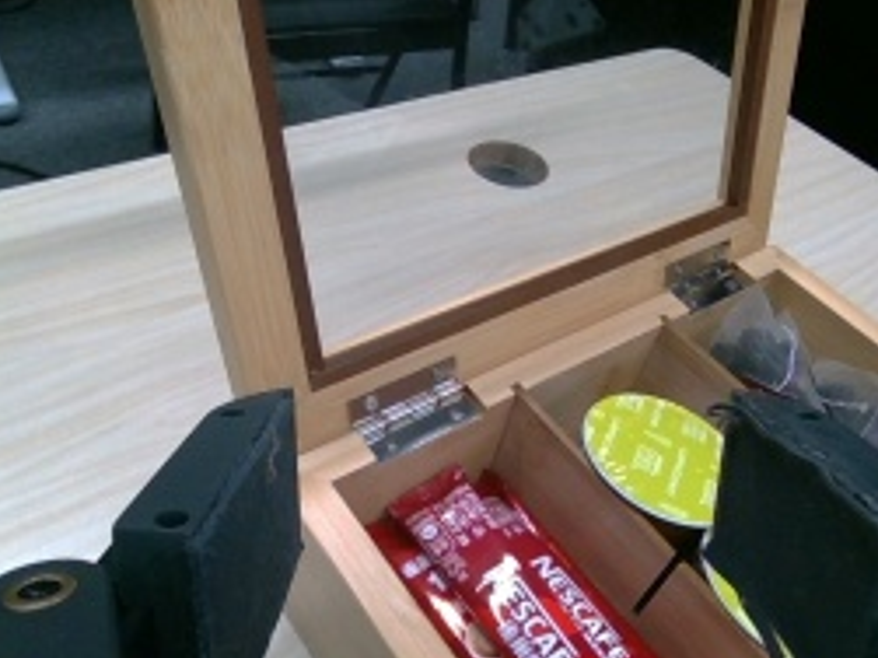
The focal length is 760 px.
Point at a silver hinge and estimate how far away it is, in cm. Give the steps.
Position in the image: (425, 404)
Opposite edges: (401, 382), (427, 439)
Size in pixels = sqrt((427 - 401)^2 + (439 - 382)^2) = 63 px
Actual size: about 1.9 cm
Distance = focal length * actual size / size in pixels = 760 * 1.9 / 63 = 22.9 cm
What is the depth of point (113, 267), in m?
0.351
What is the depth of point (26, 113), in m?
1.488
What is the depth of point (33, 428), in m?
0.287
